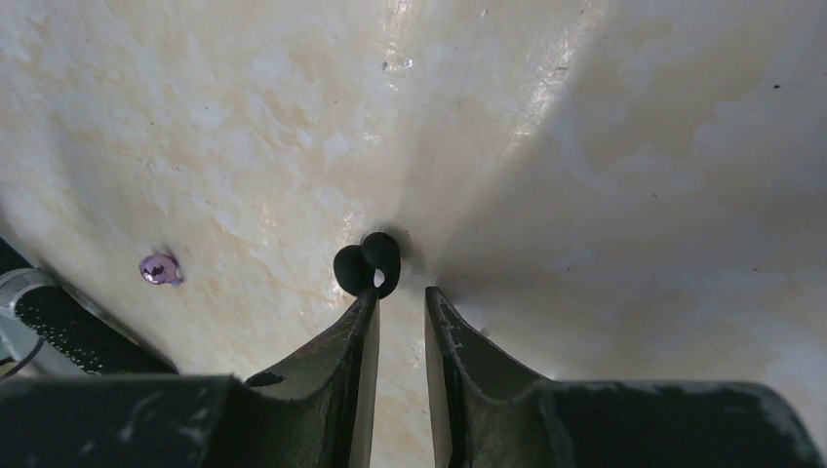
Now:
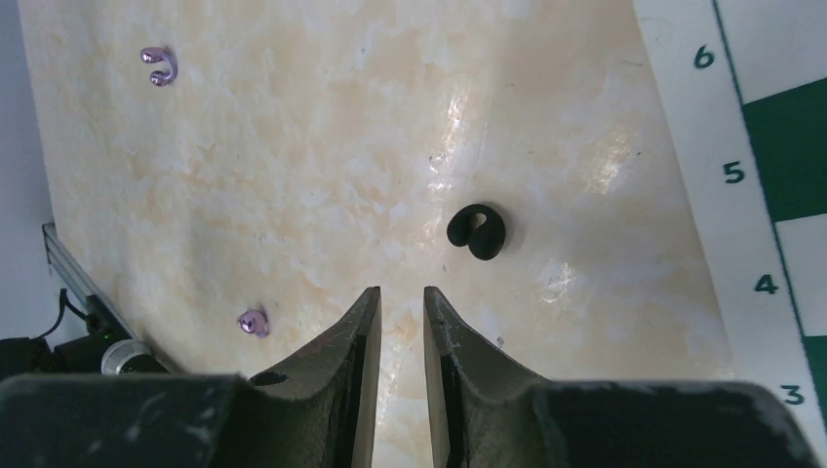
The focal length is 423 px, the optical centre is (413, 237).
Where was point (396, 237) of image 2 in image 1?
[335, 183]
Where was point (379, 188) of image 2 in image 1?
[305, 108]
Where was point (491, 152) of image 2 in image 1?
[489, 63]
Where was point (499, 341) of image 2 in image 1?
[485, 333]
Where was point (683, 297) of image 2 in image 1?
[778, 321]
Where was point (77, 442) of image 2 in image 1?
on the gripper
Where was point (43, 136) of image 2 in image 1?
out of view
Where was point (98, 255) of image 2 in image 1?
out of view
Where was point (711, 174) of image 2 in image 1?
out of view
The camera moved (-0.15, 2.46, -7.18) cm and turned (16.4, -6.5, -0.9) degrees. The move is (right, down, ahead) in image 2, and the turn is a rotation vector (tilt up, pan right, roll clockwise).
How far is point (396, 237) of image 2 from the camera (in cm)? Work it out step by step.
Match in image 1: (335, 183)
Lens distortion: small
Without the rotation = (335, 183) rotated by (-16.4, 6.5, 0.9) degrees = (384, 304)
Parallax in y = 304 - 237 = 67 px
Pixels from centre = 304 - 237 = 67 px
Depth = (focal length * move down - pixels from centre * move ahead) / parallax = (423 * 2.46 - 67 * (-7.18)) / 67 = (1040.58 - (-481.06)) / 67 = 1521.64 / 67 = 22.7 cm
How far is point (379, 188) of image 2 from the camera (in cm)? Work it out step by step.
Match in image 1: (305, 108)
Lens distortion: small
Without the rotation = (305, 108) rotated by (-16.4, 6.5, 0.9) degrees = (360, 233)
Parallax in y = 233 - 188 = 45 px
Pixels from centre = 233 - 237 = -4 px
Depth = (focal length * move down - pixels from centre * move ahead) / parallax = (423 * 2.46 - (-4) * (-7.18)) / 45 = (1040.58 - 28.72) / 45 = 1011.86 / 45 = 22.5 cm
